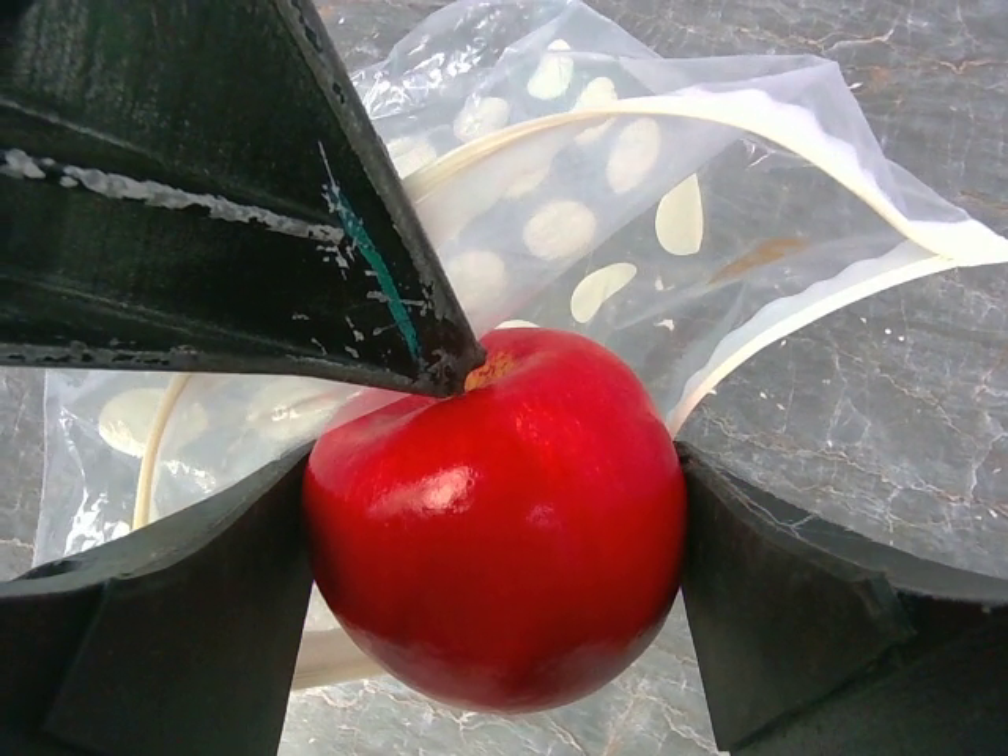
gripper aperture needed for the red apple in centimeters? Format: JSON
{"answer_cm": 6.9}
